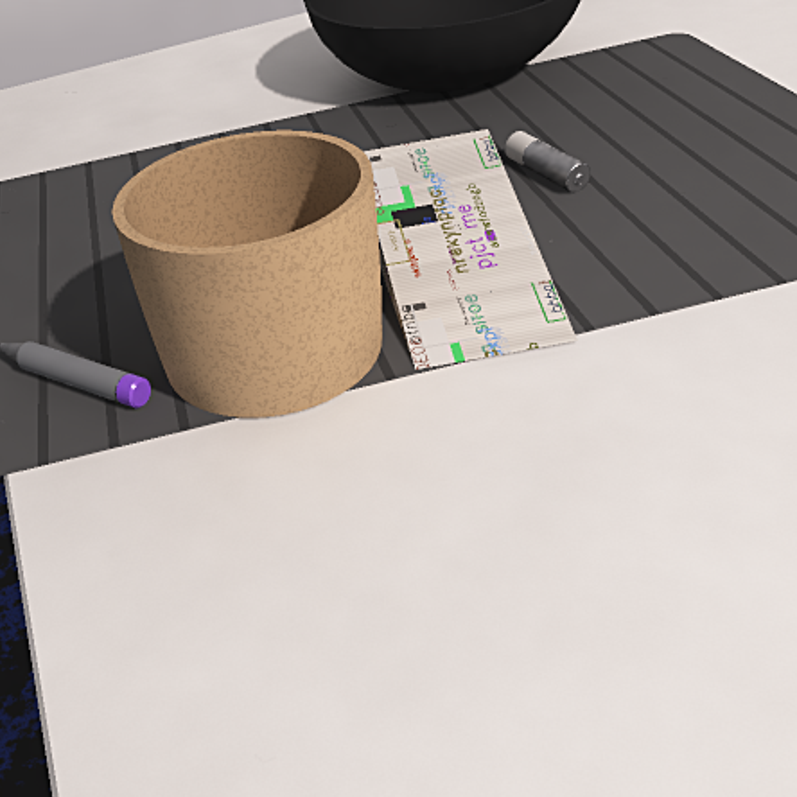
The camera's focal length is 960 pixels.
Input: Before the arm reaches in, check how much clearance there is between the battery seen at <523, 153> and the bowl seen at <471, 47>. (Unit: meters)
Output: About 0.06 metres.
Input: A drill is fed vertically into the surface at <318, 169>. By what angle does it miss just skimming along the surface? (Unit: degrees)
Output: About 1°.
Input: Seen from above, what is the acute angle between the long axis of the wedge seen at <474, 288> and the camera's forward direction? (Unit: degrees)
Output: About 7°.
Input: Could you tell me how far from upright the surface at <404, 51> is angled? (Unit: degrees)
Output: About 21°.
